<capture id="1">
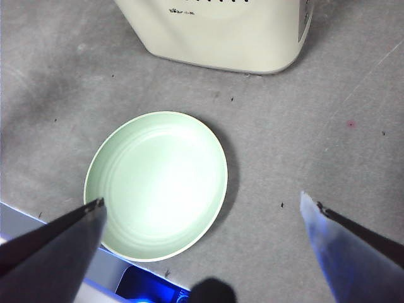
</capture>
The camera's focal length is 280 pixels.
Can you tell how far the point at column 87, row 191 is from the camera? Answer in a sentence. Along the camera's viewing axis, the point at column 87, row 191 is 38.5 cm out.
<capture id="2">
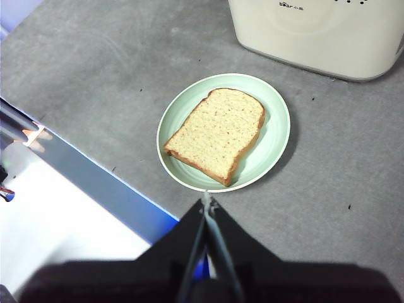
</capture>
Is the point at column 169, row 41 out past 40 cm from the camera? yes
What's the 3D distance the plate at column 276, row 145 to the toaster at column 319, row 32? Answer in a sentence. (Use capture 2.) distance from the plate at column 276, row 145 to the toaster at column 319, row 32 is roughly 15.3 cm
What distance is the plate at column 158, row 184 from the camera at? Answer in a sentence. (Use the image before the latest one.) The depth of the plate at column 158, row 184 is 38.7 cm.
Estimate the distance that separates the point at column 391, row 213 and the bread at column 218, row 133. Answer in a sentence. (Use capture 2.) A straight line from the point at column 391, row 213 to the bread at column 218, row 133 would be 23.5 cm long.
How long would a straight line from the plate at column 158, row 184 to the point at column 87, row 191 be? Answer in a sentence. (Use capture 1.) The vector from the plate at column 158, row 184 to the point at column 87, row 191 has a length of 9.5 cm.
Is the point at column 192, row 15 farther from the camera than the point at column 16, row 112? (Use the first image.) no
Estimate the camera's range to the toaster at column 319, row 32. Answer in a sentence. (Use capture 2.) The toaster at column 319, row 32 sits 36.0 cm from the camera.
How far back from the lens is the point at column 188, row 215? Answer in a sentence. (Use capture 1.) The picture puts the point at column 188, row 215 at a depth of 36.3 cm.
